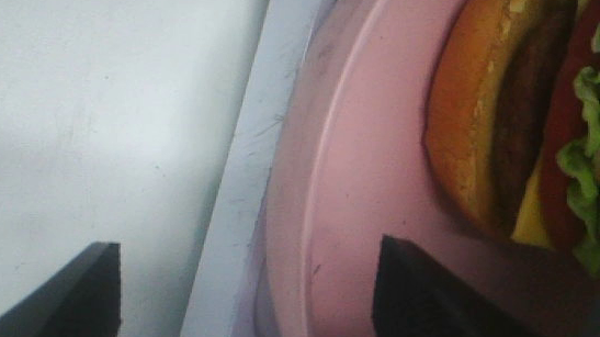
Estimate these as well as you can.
From the tips of the fingers, how far is it to the burger? A rough figure will do. approx 0.14 m
